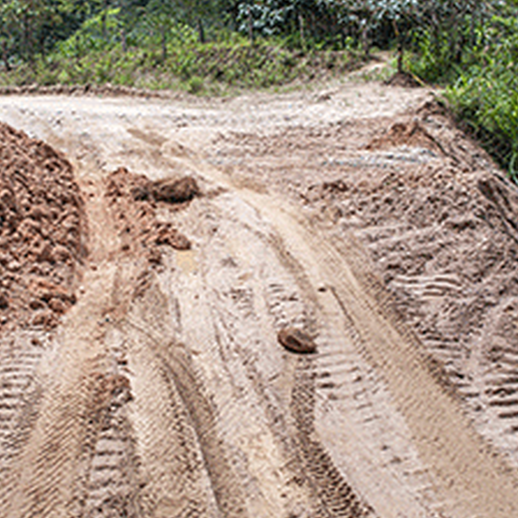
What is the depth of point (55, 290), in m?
4.457
